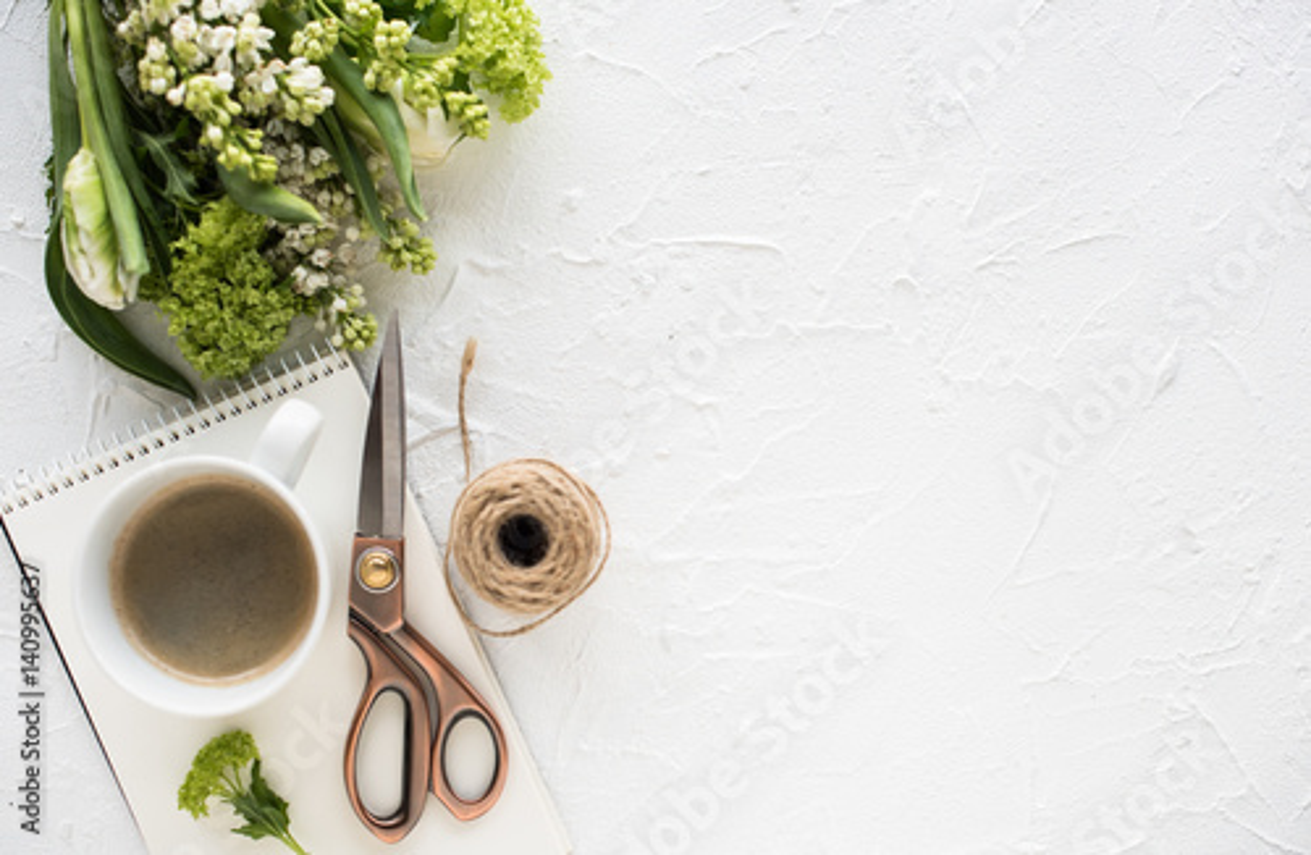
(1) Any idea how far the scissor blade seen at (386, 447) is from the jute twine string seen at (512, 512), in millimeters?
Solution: 58
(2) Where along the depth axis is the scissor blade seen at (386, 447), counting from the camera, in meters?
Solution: 0.724
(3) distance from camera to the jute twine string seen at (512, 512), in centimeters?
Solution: 72.4
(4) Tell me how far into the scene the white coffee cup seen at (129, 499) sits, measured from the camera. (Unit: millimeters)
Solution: 693
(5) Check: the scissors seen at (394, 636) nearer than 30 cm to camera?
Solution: Nope
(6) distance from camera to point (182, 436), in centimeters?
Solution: 74.6
